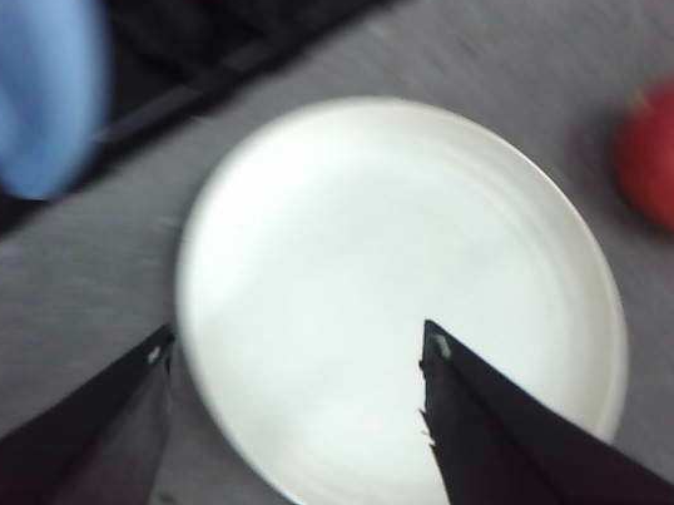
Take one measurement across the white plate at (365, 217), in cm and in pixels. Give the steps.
Physical span: about 20.8 cm
Edge pixels: (195, 376), (584, 224)
Apparent span = sqrt((584 - 195)^2 + (376 - 224)^2) = 418 px
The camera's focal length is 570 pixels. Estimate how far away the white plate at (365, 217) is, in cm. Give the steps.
Distance = focal length * physical span / apparent span = 570 * 20.8 / 418 = 28.4 cm
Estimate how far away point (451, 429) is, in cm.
10.4
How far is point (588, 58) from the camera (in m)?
0.367
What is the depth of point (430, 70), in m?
0.355
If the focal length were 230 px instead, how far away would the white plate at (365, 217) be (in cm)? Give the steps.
Distance = focal length * physical span / apparent span = 230 * 20.8 / 418 = 11.4 cm
